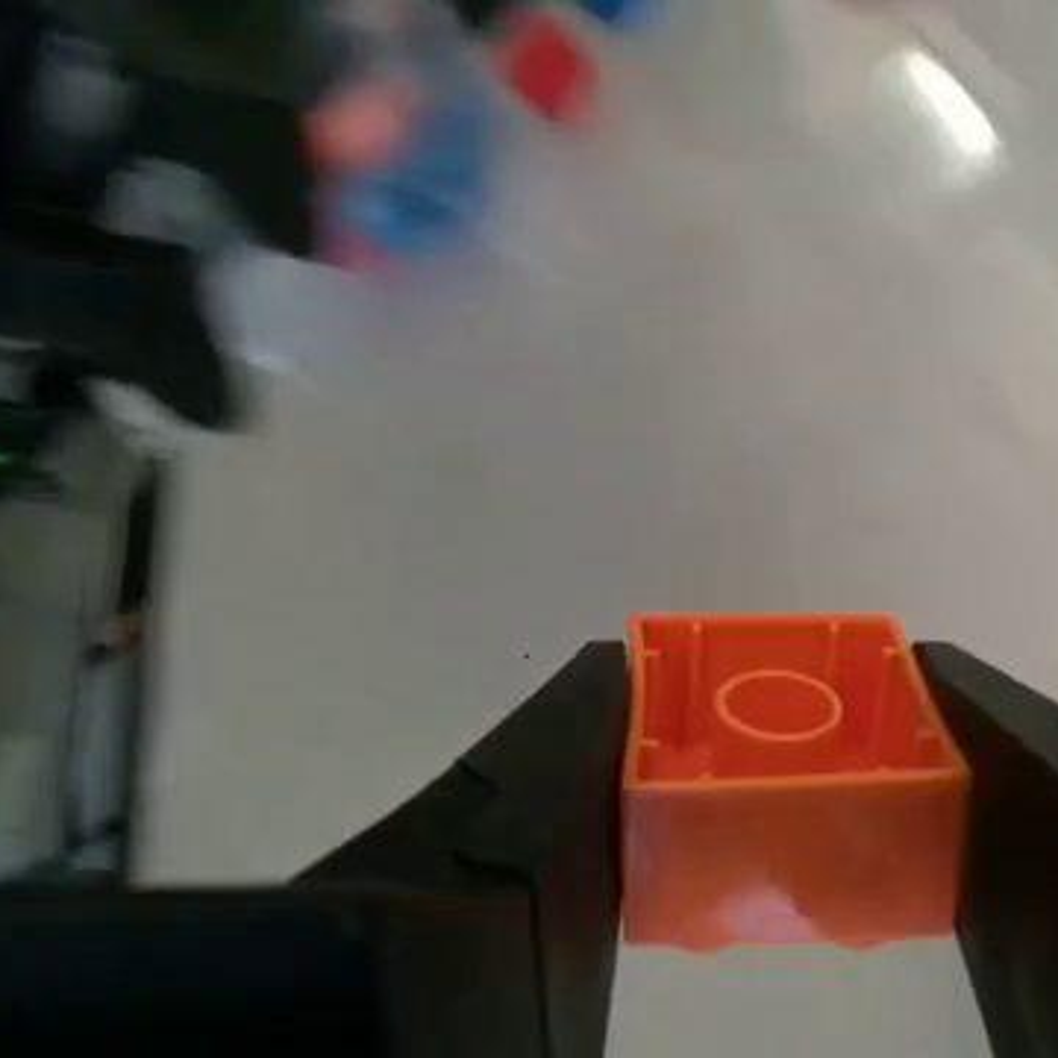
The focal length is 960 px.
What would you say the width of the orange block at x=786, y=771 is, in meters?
Around 0.030 m, I'd say.

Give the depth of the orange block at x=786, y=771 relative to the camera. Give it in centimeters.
The camera is 9.2 cm from the orange block at x=786, y=771.

